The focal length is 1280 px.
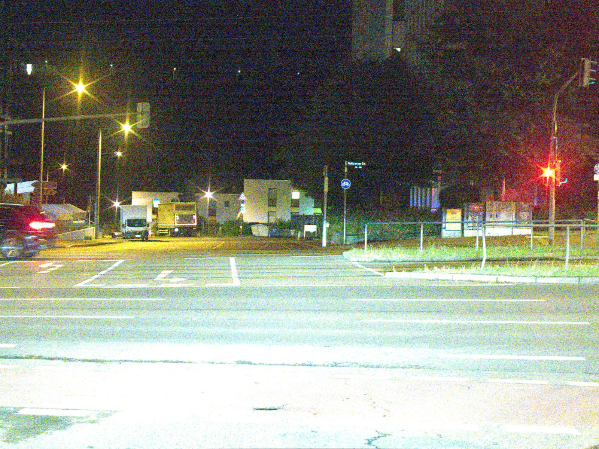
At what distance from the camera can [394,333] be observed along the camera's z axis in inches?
616

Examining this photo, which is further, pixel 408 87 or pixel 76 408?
pixel 408 87

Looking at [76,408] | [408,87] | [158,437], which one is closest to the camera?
[158,437]

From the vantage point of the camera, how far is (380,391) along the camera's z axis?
10.9 metres

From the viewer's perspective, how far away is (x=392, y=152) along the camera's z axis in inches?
2269

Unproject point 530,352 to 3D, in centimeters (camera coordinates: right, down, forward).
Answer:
(251, 139, 1397)

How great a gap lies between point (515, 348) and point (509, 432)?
17.5 feet

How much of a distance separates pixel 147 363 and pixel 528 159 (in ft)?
133

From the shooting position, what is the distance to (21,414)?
30.7ft

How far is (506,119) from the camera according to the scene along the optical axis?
51.6 metres

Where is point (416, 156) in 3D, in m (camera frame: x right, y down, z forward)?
(5.30, -3.07, 57.96)

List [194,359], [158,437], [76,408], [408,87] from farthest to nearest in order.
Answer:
[408,87] > [194,359] > [76,408] > [158,437]

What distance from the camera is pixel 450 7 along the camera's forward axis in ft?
207

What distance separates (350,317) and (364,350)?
3.57 m

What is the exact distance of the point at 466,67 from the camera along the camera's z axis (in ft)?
173

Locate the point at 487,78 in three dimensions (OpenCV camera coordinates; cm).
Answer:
(765, -589, 5206)

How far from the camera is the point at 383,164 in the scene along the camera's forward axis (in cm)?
5803

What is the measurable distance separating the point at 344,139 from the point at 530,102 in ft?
31.4

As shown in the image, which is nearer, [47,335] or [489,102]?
[47,335]

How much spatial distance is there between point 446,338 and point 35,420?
7208 millimetres

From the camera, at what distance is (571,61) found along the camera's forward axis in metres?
52.5

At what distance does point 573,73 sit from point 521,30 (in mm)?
5092

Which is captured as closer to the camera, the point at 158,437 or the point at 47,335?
the point at 158,437
